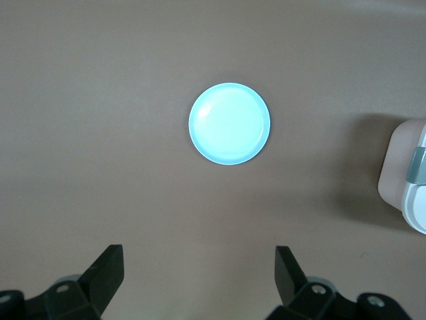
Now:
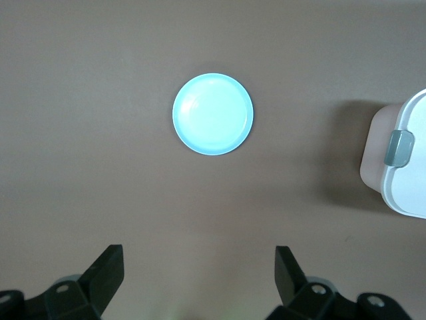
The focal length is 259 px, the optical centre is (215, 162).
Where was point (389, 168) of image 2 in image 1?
[411, 185]
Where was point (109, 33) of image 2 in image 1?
[129, 40]
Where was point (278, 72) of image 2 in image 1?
[296, 83]
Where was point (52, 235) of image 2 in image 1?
[65, 237]
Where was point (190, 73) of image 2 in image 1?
[208, 82]
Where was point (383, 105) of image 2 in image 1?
[405, 120]
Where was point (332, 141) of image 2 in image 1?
[350, 155]
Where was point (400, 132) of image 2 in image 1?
[424, 149]
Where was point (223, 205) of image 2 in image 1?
[236, 215]
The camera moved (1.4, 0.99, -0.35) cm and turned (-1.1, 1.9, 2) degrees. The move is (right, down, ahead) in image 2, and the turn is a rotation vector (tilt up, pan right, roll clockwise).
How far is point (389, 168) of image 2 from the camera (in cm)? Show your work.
Match in image 1: (411, 185)
Lens distortion: small
Corrected for the turn = (411, 185) rotated by (1.1, -1.9, -2) degrees = (398, 173)
Disparity in x = 398 - 389 = 9 px, too small to triangulate
Depth ≈ 46.9 cm
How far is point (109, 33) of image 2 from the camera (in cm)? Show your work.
Match in image 1: (129, 40)
Lens distortion: small
Corrected for the turn = (129, 40) rotated by (1.1, -1.9, -2) degrees = (114, 36)
Disparity in x = 114 - 109 = 5 px, too small to triangulate
Depth ≈ 59.0 cm
